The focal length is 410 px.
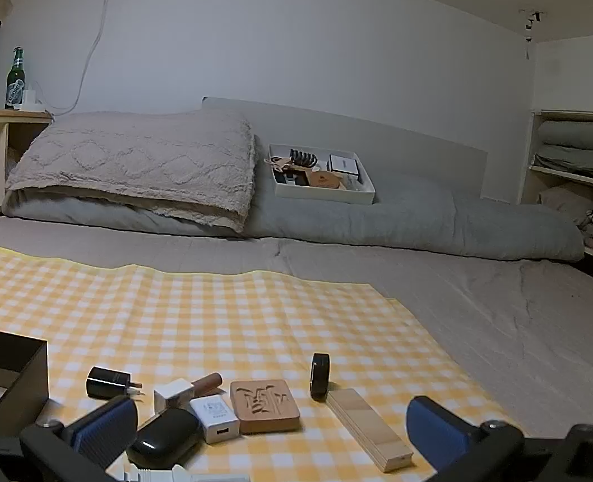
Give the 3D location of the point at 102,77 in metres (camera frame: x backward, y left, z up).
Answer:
(-1.321, 0.686, 0.615)

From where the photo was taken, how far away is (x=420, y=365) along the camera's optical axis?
57.7 centimetres

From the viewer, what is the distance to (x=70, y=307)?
59.8 cm

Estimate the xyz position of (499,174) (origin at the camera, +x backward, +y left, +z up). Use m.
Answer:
(-1.692, -0.902, 0.315)

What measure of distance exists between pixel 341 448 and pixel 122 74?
142.7 centimetres

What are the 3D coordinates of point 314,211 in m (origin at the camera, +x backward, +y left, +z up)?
(-1.241, -0.053, 0.087)

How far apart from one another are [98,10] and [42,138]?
592 millimetres

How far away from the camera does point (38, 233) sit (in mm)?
915

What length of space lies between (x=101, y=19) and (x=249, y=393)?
4.790ft

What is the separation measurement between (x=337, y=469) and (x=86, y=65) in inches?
59.72

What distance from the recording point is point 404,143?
156.5cm

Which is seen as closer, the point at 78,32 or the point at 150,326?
the point at 150,326

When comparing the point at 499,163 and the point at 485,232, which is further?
the point at 499,163

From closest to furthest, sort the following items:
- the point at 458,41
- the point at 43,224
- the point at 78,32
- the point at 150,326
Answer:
the point at 150,326 < the point at 43,224 < the point at 78,32 < the point at 458,41

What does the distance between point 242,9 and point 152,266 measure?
105.1 centimetres

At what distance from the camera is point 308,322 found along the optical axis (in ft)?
2.19

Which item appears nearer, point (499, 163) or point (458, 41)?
point (458, 41)

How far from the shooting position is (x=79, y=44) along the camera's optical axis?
4.170 ft

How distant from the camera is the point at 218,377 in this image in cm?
44.3

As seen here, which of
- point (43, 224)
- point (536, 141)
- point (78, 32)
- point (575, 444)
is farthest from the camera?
point (536, 141)

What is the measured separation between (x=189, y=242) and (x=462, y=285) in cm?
71.7

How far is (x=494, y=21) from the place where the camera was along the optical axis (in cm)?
149.6

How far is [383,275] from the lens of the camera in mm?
1017
